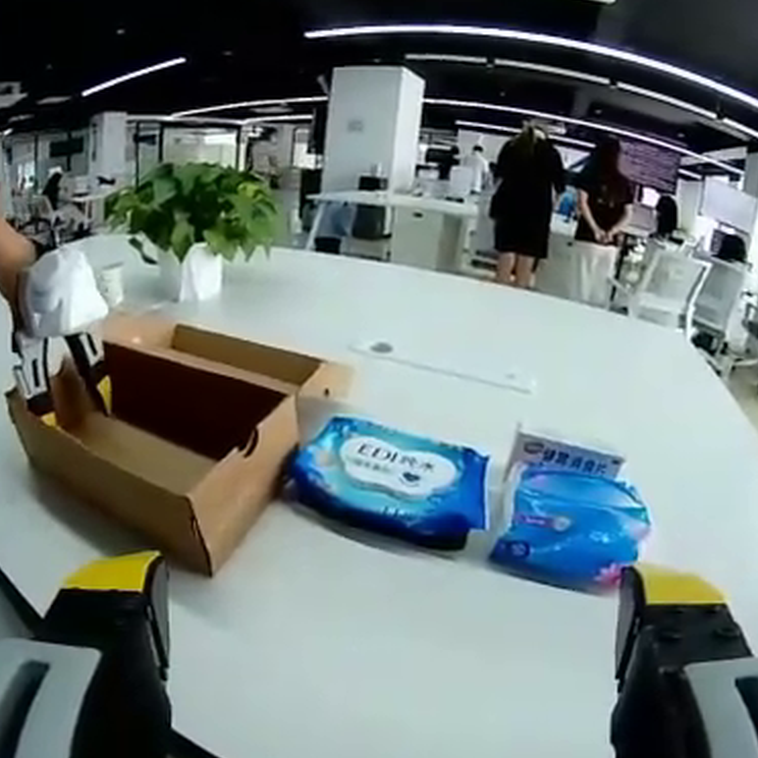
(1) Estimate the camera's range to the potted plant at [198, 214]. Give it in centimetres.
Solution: I'd say 74.5 cm.
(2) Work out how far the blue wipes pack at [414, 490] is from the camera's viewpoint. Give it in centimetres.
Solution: Somewhere near 36.5 cm.
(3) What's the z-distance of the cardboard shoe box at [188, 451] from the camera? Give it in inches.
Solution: Maybe 16.6 in.
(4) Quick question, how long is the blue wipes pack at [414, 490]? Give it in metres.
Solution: It's 0.177 m long.
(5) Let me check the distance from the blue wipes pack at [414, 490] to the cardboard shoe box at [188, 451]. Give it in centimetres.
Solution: Approximately 24.6 cm.
